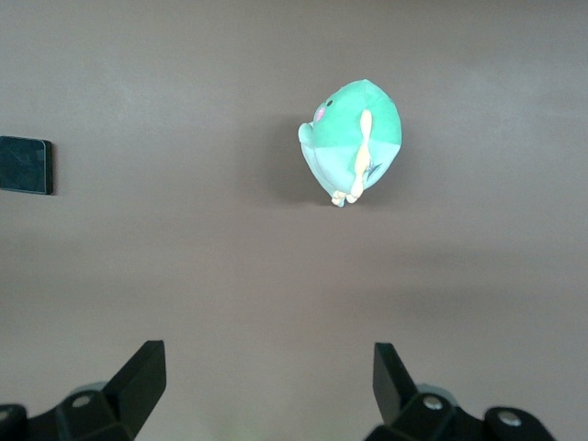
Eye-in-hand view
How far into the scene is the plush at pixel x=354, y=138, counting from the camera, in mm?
379 millimetres
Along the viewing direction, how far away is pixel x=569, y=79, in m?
0.543 metres
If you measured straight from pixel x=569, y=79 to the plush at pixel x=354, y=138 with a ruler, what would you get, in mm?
416 millimetres
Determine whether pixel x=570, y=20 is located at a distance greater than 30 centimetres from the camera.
yes
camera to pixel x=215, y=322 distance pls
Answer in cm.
60.8 centimetres
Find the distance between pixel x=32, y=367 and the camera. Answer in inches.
24.4 inches
